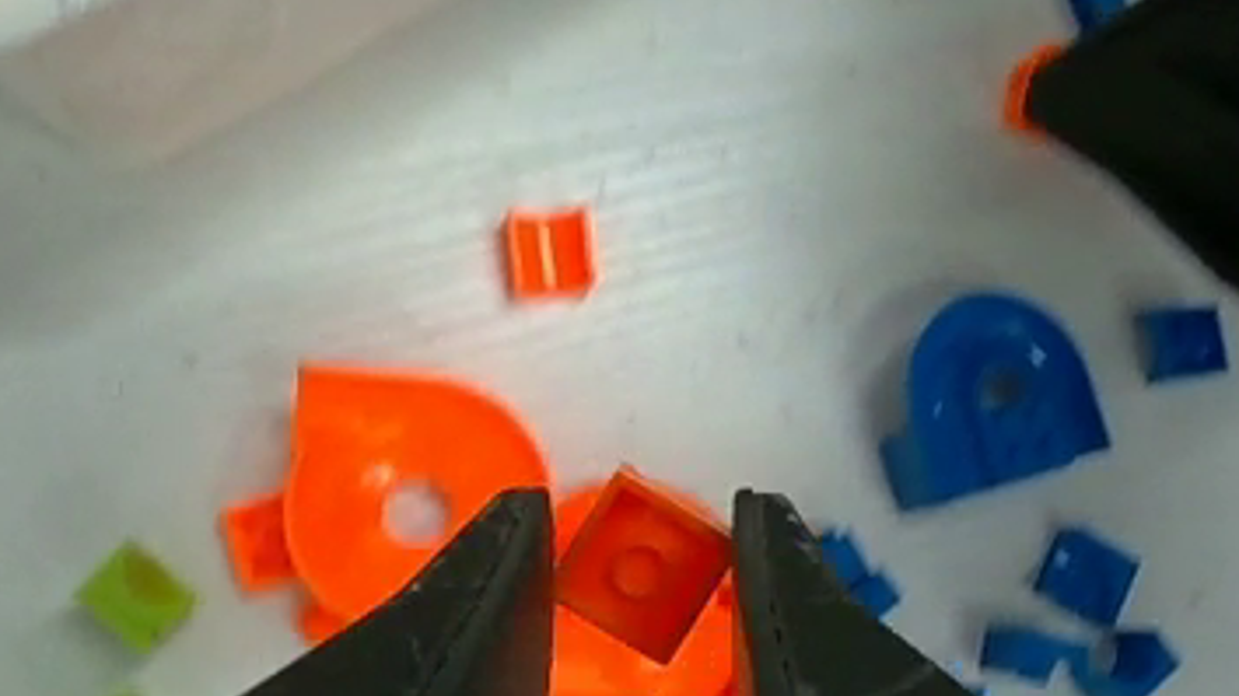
> Would moving the green brick at (138, 599) rightward in the camera view bring it horizontally closer to the orange square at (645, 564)?
Yes
> If every pixel's x is replaced by the image width minus x, which side of the orange square does the green brick at (138, 599) land on, left or right?
Right
